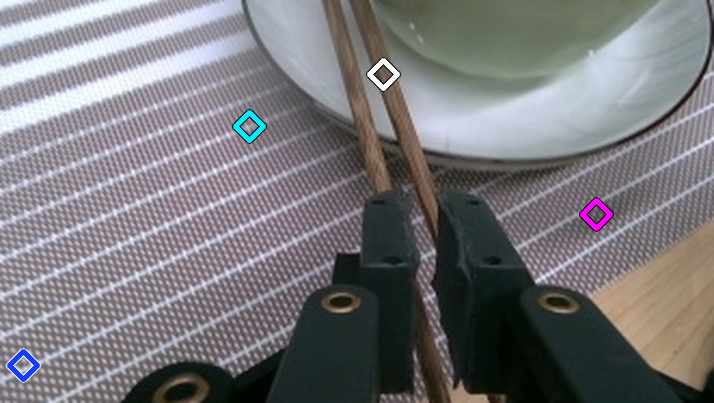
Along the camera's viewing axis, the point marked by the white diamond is 13.3 cm out.
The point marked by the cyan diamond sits 18.0 cm from the camera.
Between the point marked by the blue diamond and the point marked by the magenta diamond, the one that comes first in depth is the point marked by the blue diamond.
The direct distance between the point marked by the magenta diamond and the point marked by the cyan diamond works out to 13.3 cm.
